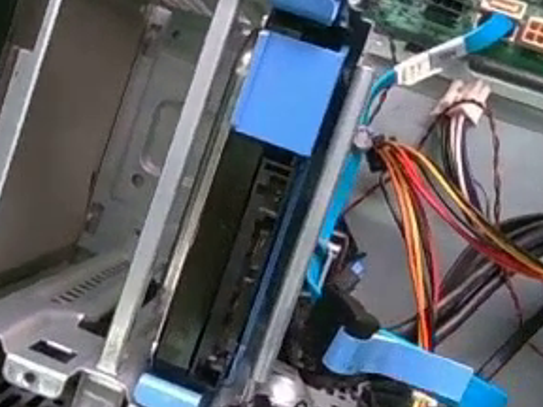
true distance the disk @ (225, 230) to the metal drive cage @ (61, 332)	2.6 in
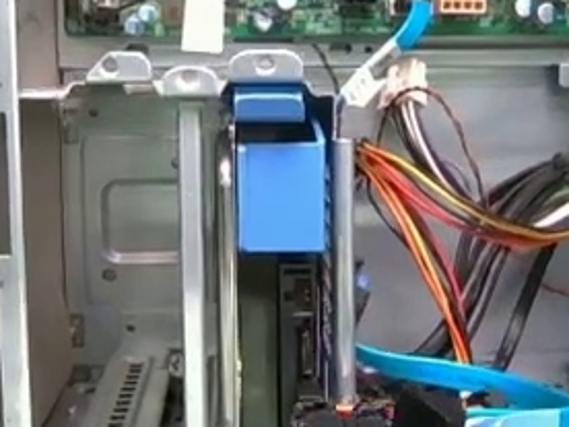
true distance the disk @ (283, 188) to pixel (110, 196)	6.8 in
